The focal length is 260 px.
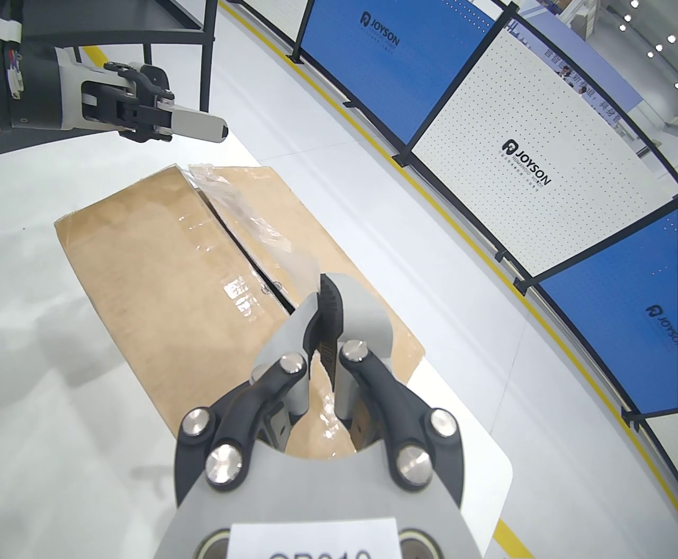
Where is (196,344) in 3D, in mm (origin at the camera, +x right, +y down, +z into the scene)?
(-102, 43, 203)

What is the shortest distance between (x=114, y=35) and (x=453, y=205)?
2.321 meters

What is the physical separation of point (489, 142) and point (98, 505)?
244.6 centimetres

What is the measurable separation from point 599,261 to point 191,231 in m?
2.521

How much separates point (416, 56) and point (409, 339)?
2.398 m

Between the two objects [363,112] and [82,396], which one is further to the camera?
[363,112]

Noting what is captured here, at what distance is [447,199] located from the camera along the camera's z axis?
2159mm

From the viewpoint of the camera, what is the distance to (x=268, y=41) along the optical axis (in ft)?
7.747

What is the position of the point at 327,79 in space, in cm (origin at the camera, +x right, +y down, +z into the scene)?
(1.1, -201.0, 229.8)

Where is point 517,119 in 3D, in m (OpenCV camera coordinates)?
(1.292, -1.161, 1.575)

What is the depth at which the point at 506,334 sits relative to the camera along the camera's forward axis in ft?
5.460

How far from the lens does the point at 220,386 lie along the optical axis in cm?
19.8

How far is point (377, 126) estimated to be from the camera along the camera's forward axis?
7.270 feet

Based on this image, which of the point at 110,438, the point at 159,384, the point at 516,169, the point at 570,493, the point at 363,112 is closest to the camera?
the point at 159,384

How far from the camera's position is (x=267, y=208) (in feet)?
0.948

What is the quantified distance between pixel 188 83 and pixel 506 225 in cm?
250.7

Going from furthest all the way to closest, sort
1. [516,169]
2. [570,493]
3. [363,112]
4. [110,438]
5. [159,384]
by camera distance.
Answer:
[363,112]
[516,169]
[570,493]
[110,438]
[159,384]

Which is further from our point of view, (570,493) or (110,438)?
(570,493)

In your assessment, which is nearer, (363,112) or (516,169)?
(516,169)

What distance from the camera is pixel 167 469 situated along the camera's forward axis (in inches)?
11.55

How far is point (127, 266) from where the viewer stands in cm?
21.0

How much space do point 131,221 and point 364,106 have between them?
2584mm

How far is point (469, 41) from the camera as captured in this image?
151.3 centimetres
